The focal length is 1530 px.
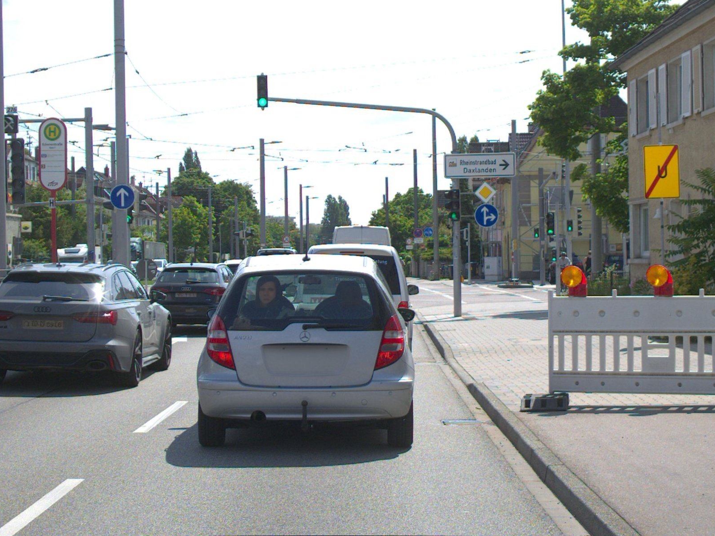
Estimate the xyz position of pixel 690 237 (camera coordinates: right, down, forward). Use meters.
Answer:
(7.19, -0.65, 33.26)

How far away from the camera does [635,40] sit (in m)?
39.8

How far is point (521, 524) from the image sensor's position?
29.9 feet

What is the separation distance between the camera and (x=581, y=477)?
1026cm

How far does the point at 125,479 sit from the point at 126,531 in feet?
6.93

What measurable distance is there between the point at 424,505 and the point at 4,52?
708 inches

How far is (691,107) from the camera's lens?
3313 cm

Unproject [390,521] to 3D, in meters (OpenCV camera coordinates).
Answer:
(0.20, 1.49, 9.11)

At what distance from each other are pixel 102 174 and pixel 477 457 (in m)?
22.0

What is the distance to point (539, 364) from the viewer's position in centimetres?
2209

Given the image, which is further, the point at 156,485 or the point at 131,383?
the point at 131,383

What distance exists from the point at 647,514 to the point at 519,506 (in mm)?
1193

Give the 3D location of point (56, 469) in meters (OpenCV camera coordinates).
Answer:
(-2.20, 1.47, 11.18)

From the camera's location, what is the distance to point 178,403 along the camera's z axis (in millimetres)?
16594

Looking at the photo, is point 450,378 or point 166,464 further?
point 450,378

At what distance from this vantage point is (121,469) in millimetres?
11324

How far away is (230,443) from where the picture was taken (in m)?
12.1

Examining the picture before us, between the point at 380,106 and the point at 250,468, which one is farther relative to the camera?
the point at 380,106

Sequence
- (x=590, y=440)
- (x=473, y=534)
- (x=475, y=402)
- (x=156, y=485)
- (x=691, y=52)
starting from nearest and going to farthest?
1. (x=473, y=534)
2. (x=156, y=485)
3. (x=590, y=440)
4. (x=475, y=402)
5. (x=691, y=52)

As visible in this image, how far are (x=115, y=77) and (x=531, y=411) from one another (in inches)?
922

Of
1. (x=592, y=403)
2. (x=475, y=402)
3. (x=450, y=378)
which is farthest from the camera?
(x=450, y=378)

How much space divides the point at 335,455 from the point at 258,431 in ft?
2.08

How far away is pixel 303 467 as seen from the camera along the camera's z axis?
1138 cm
